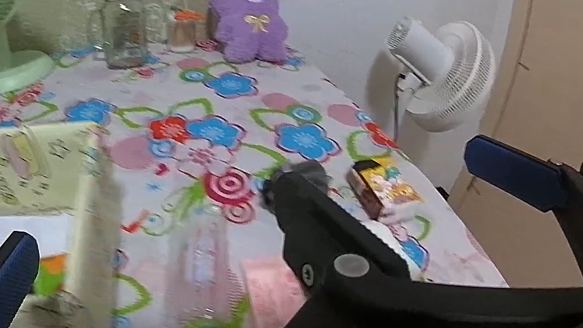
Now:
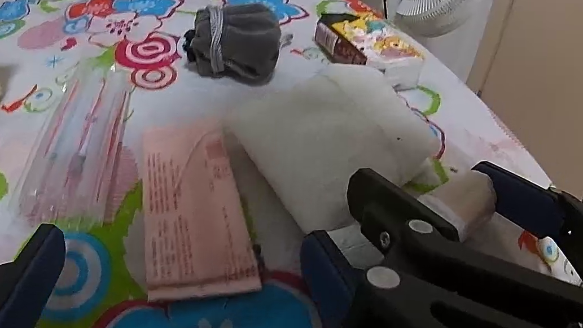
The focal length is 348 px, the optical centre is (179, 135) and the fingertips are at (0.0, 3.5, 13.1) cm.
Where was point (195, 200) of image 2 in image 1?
[283, 309]
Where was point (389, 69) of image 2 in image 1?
[397, 210]
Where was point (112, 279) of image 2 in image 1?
out of view
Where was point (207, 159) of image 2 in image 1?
[287, 282]
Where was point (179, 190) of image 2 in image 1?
[273, 303]
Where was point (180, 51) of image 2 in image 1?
[253, 189]
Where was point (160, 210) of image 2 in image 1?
[263, 315]
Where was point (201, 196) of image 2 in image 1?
[286, 306]
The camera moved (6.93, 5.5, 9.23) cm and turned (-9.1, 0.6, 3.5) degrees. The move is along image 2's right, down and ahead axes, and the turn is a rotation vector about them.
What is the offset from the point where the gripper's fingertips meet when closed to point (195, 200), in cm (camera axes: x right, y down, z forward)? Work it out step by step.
In image 1: (283, 309)
Lens distortion: too large to triangulate
Estimated depth ≈ 13.6 cm
Right of the camera = (x − centre x) × depth ÷ focal length = (195 − 179) × 13.6 ÷ 348 = 0.6 cm
Down from the camera = (y − centre y) × depth ÷ focal length = (200 − 135) × 13.6 ÷ 348 = 2.5 cm
From the fingertips = (right, down, depth) − fingertips = (0.6, 2.5, 13.6) − (0.0, 3.5, 13.1) = (0.6, -1.0, 0.5) cm
Between the fingers? maybe
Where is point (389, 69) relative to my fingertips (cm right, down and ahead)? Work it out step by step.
In image 1: (397, 210)
Lens distortion: too large to triangulate
Estimated depth ≈ 18.3 cm
Right of the camera ≈ 12.8 cm
Down from the camera ≈ -4.1 cm
From the fingertips = (right, down, depth) − fingertips = (12.8, -4.1, 18.3) − (0.0, 3.5, 13.1) = (12.8, -7.6, 5.2) cm
Between the fingers? no
